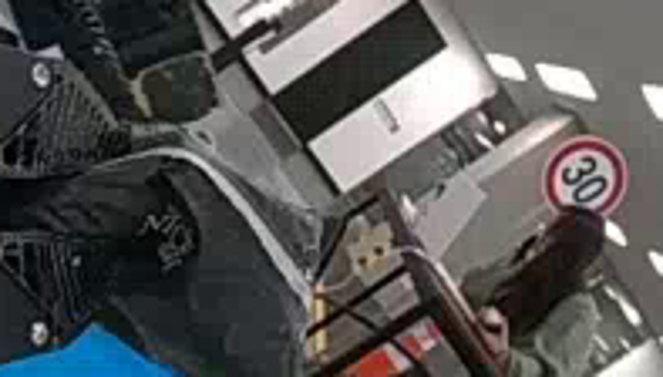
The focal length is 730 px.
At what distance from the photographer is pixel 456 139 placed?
7175mm

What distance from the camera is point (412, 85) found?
23.367ft

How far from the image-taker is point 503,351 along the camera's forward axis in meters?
1.883

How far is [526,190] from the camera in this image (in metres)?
5.739

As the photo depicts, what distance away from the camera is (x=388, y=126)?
23.481 ft

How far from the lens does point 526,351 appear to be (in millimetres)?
1997

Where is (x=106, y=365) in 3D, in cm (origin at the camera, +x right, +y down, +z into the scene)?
(-18.7, 14.8, 61.3)

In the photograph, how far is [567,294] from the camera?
2.138m

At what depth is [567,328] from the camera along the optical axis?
205.9cm

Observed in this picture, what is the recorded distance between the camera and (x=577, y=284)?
2.156 meters

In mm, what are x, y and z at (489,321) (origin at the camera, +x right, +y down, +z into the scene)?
(414, 347, 1889)
